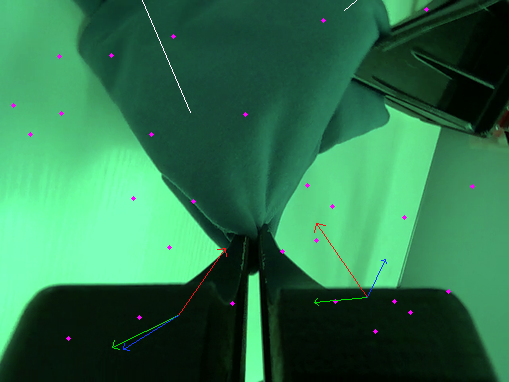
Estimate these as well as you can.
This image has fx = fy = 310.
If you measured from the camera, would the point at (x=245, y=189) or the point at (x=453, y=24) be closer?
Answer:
The point at (x=245, y=189)
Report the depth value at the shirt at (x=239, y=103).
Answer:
Roughly 0.130 m
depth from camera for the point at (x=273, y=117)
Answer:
Roughly 0.129 m
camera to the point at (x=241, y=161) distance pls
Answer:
Roughly 0.124 m
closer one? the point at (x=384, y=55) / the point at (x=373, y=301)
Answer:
The point at (x=373, y=301)
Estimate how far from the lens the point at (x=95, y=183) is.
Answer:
Roughly 0.216 m
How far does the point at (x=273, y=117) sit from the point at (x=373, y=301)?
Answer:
Roughly 0.108 m
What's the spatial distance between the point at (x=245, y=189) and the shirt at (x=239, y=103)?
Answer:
Roughly 0.037 m
